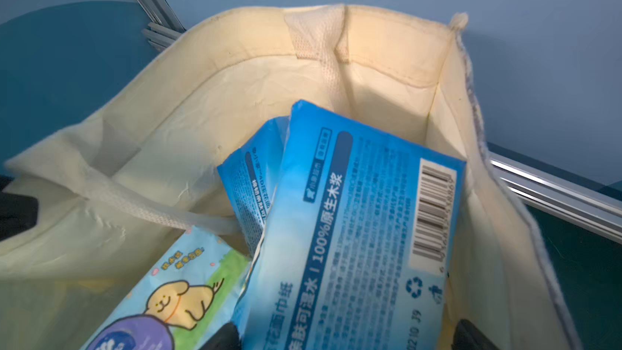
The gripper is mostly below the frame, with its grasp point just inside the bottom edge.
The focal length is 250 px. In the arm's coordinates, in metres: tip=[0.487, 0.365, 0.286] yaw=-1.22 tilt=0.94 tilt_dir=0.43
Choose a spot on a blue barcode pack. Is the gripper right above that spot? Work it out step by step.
Blue barcode pack: at (349, 256)
Going straight down, the gripper lands at: (339, 345)
Offset right in the image ≈ 0.005 m
Offset up in the image ≈ 0.029 m
Image right, in the arm's axes = (cos(yaw), sin(yaw)) = (cos(-1.22), sin(-1.22)) = (0.344, -0.939)
Image up, in the arm's axes = (-sin(yaw), cos(yaw)) = (0.939, 0.344)
Move = offset right * image right + offset up * image up = 0.005 * (0.344, -0.939) + 0.029 * (0.939, 0.344) = (0.029, 0.005) m
Goal = tip + move = (0.487, 0.365) + (0.029, 0.005) = (0.516, 0.370) m
Distance to move = sqrt(0.029^2 + 0.005^2) = 0.029 m
Lined up (within 0.02 m)? 0.029 >= 0.02, so no
